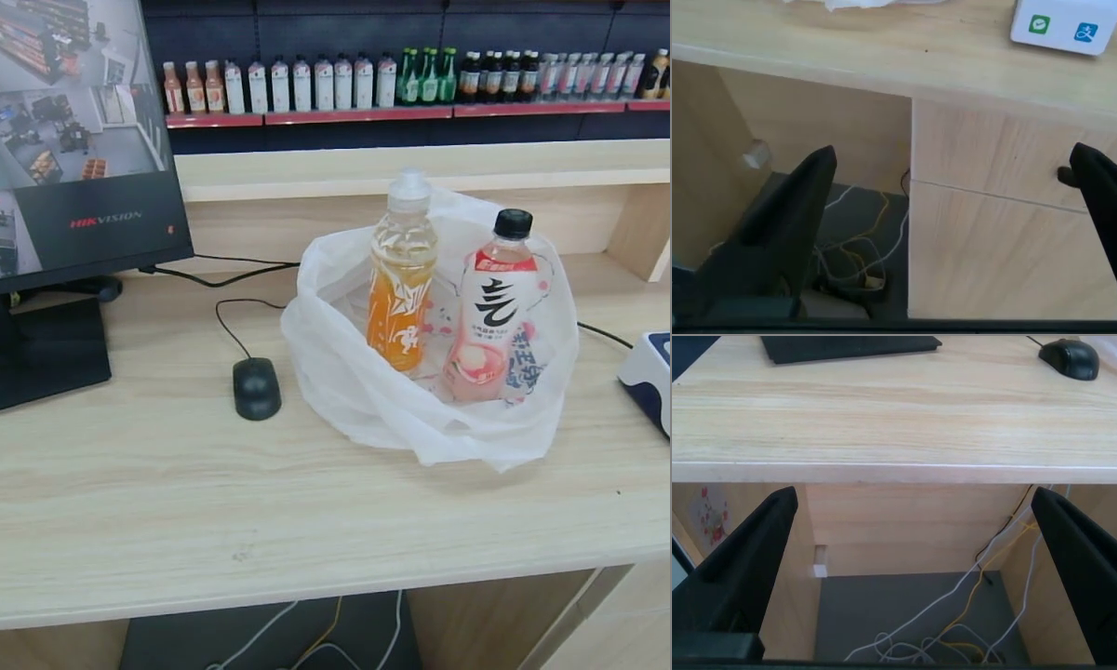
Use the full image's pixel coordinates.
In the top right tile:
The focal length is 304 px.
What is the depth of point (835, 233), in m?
1.192
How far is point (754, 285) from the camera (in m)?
0.064
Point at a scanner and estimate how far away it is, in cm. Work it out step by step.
Position in the image: (1068, 22)
Opposite edges: (1011, 28), (1114, 28)
Apparent span = 1114 - 1011 = 103 px
True span ≈ 9.8 cm
Distance from the camera = focal length × true span / apparent span = 304 × 9.8 / 103 = 28.9 cm
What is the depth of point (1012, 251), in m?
0.518
